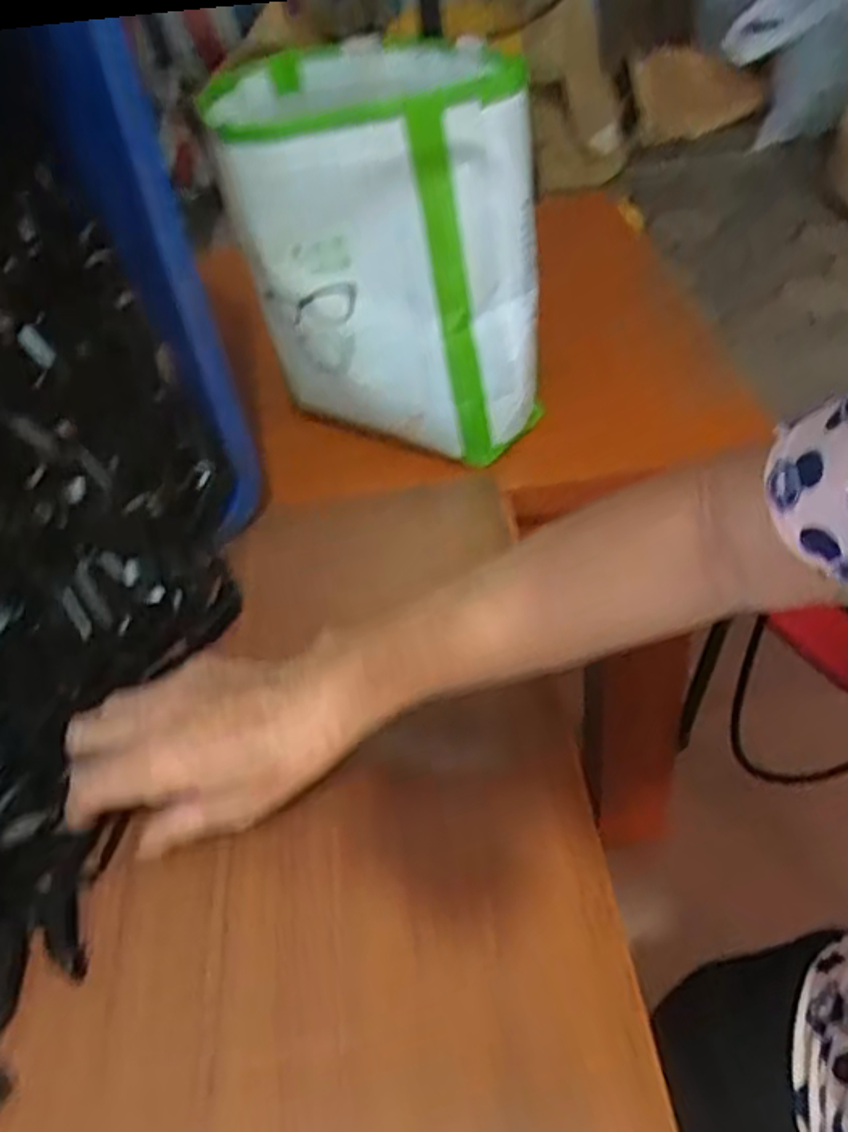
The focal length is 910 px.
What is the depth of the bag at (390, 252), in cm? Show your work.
Edges: (436, 40), (436, 453)
Actual size ≈ 28.0 cm
Size in pixels = 453 - 40 = 413 px
Depth = focal length * actual size / size in pixels = 910 * 28.0 / 413 = 61.7 cm
